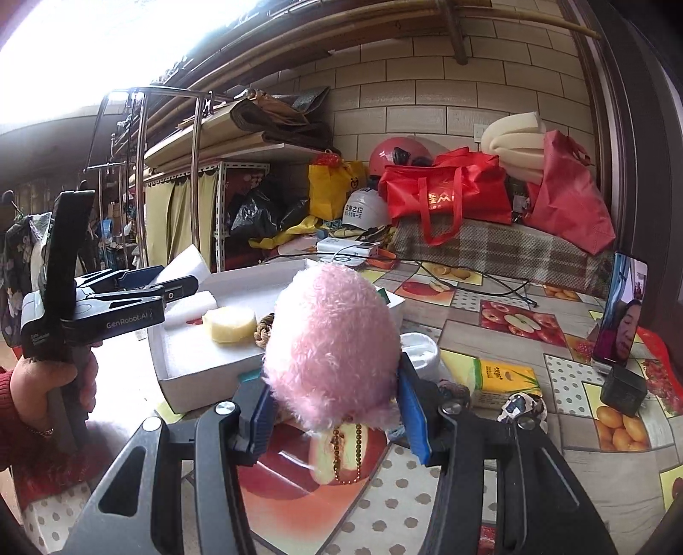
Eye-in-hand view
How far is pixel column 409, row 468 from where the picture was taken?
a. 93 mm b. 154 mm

b. 154 mm

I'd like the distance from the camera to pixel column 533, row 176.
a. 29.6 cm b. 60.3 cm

b. 60.3 cm

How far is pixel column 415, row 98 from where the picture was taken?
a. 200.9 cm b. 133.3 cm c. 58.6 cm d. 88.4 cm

d. 88.4 cm

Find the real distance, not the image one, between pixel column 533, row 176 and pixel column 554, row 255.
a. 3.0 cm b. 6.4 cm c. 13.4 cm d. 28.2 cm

d. 28.2 cm

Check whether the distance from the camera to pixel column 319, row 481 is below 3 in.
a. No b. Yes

a. No

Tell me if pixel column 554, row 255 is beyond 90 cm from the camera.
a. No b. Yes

a. No

